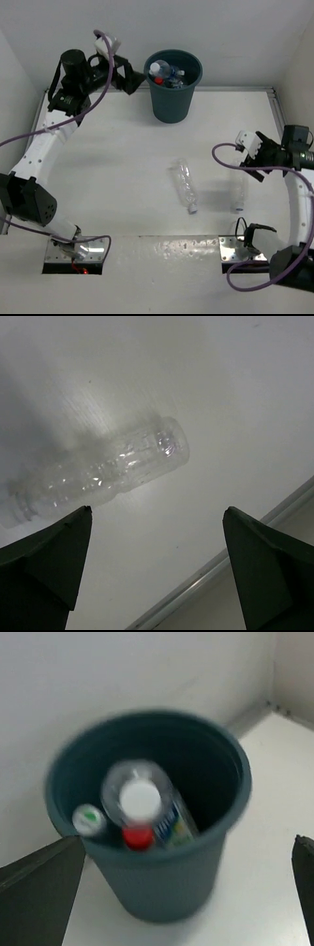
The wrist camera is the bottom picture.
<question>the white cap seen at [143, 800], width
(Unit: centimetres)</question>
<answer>That'd be about 3.2 cm.</answer>
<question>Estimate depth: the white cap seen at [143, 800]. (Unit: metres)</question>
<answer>It's roughly 0.287 m from the lens.</answer>
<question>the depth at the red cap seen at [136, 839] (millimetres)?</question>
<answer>377 mm from the camera.</answer>
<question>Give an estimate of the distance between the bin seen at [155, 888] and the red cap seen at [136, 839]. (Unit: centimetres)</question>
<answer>Straight line: 8.4 cm.</answer>
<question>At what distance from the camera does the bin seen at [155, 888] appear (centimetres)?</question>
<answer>Maybe 43.1 cm.</answer>
